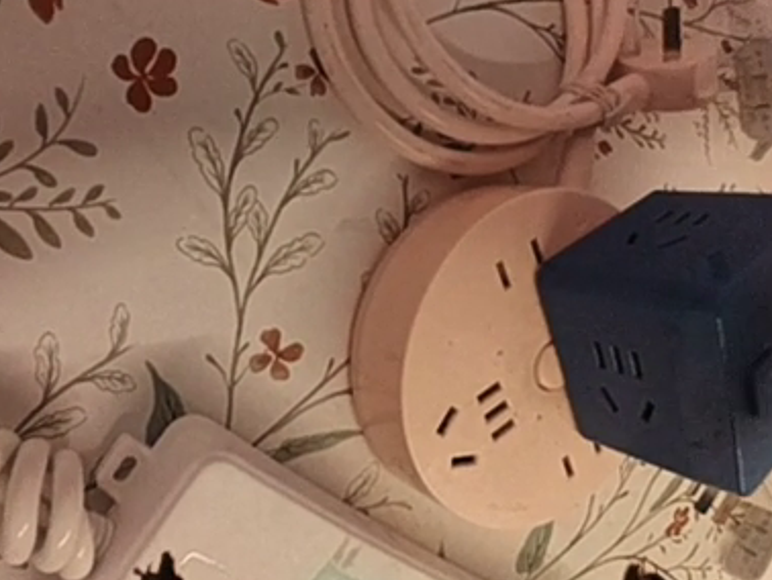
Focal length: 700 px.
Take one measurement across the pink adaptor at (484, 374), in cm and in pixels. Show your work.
Physical size ≈ 9.4 cm
Opposite edges: (482, 189), (487, 525)
Size in the image = √((487 - 482)² + (525 - 189)²) = 336 px
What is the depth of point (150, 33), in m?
0.156
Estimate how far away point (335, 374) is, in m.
0.190
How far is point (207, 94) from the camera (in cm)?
16.5
